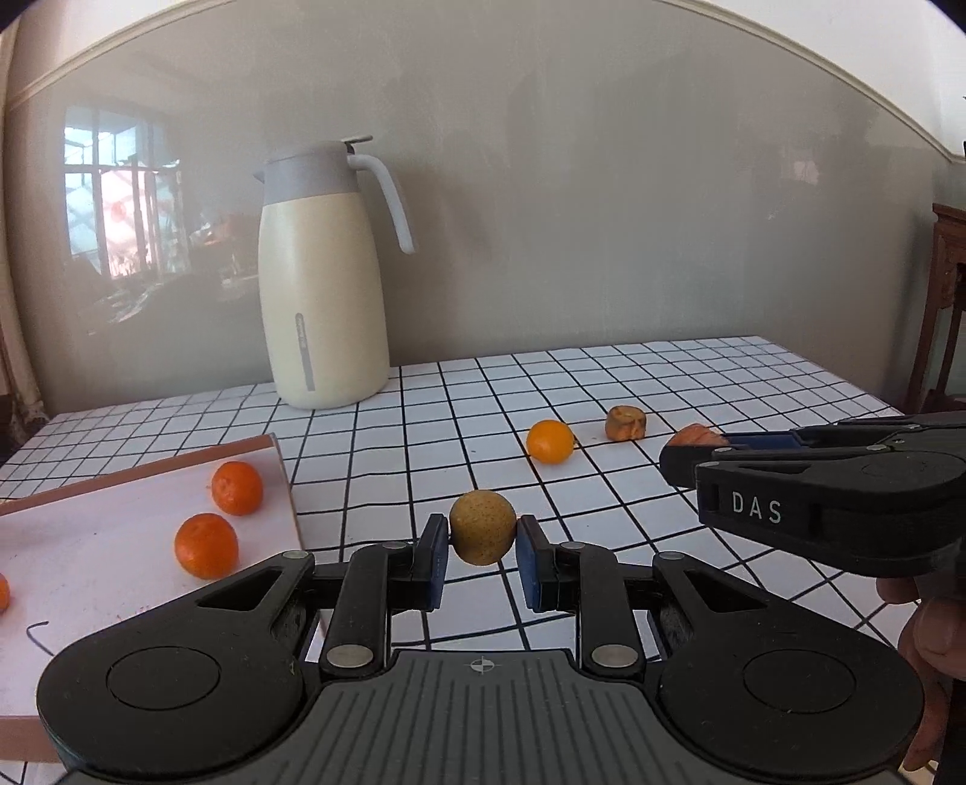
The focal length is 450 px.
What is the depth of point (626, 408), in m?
0.373
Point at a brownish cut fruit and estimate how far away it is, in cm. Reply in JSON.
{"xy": [626, 422], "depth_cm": 35.8}
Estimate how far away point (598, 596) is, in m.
0.079
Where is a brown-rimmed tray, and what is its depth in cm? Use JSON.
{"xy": [276, 466], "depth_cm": 30.6}
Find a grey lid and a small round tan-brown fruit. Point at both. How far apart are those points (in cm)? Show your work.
Grey lid: pixel (310, 176), depth ≈ 35.8 cm
Small round tan-brown fruit: pixel (483, 527), depth ≈ 14.2 cm
Difference in the image plane ≈ 30.5 cm
Depth difference = 35.8 − 14.2 = 21.6 cm
Distance = √(difference in the image plane² + depth difference²) = √(30.5² + 21.6²) = 37.4 cm
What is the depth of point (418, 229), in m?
0.517
